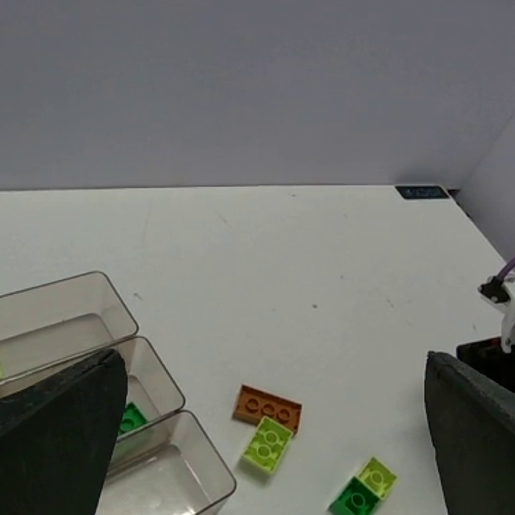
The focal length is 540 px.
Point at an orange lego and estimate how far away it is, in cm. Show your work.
Pixel: (257, 404)
Opposite edges: (236, 401), (298, 420)
Span in the image = √((298 − 236)² + (420 − 401)²) = 65 px
Actual span ≈ 6.3 cm
Distance = focal length × actual span / span in the image = 540 × 6.3 / 65 = 52.3 cm
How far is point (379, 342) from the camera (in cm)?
64.5
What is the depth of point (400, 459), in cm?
54.7
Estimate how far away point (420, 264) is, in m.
0.776
